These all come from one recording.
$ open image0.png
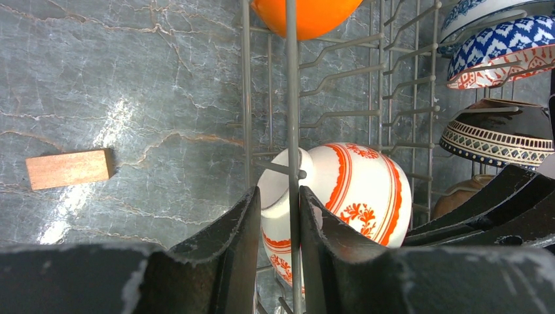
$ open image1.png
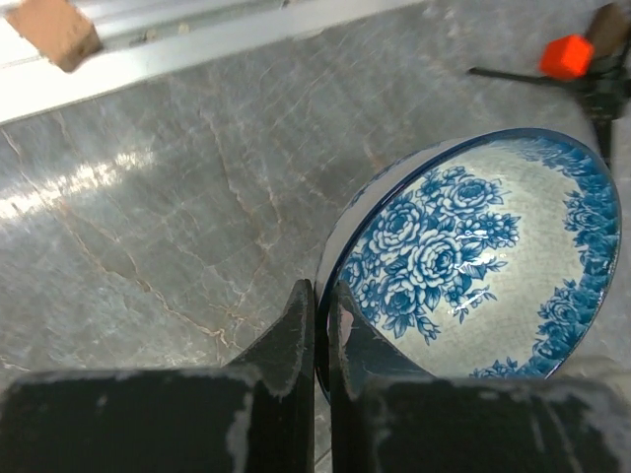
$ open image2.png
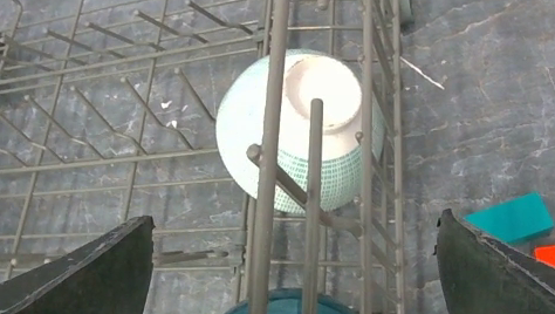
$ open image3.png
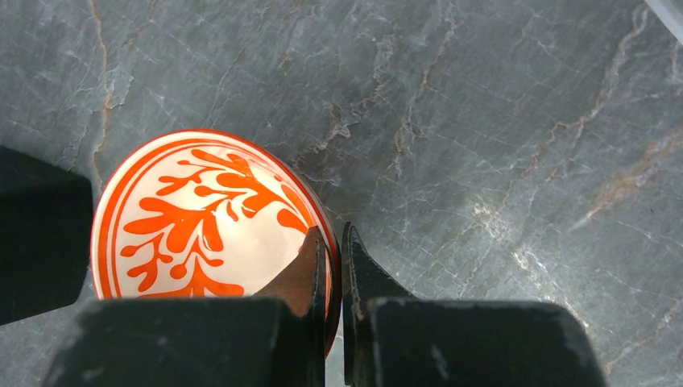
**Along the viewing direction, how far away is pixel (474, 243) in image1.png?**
17.6 cm

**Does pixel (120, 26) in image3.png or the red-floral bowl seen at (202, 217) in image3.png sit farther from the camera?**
Pixel (120, 26) in image3.png

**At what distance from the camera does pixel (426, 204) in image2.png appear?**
35.9 cm

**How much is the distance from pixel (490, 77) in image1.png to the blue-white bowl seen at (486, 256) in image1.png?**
22.3 cm

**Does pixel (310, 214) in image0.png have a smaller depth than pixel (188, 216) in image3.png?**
Yep

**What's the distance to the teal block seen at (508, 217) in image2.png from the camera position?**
31.2 cm

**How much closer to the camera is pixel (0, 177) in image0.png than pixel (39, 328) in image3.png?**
4.1 cm

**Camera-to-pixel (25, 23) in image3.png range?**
21.9 cm

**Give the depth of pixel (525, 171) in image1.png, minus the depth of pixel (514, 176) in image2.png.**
-18.8 cm

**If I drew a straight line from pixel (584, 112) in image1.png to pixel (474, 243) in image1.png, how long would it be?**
28.4 cm

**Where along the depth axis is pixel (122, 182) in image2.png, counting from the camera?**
47.2 cm

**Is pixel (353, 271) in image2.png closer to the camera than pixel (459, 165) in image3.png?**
Nope

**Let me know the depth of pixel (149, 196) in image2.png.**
45.4 cm

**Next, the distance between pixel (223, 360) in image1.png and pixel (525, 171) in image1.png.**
22.7 cm

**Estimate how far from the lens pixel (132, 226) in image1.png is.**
26.6 cm

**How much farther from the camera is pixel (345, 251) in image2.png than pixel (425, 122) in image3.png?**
20.5 cm

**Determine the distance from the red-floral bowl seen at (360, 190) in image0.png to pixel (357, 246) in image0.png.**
9.0 cm

